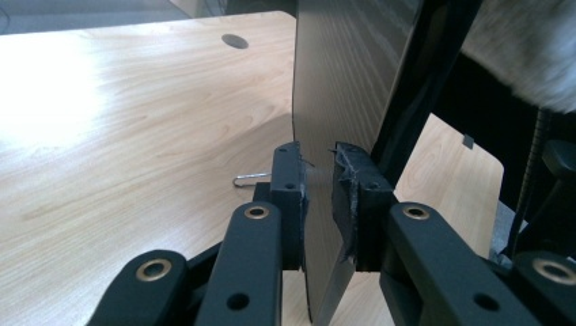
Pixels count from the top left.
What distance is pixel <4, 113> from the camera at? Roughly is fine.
28 cm.

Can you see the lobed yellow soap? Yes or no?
No.

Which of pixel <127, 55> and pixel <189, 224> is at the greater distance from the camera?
Pixel <127, 55>.

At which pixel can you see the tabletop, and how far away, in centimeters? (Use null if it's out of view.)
<135, 122>, 32 cm

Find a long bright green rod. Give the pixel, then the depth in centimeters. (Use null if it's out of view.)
null

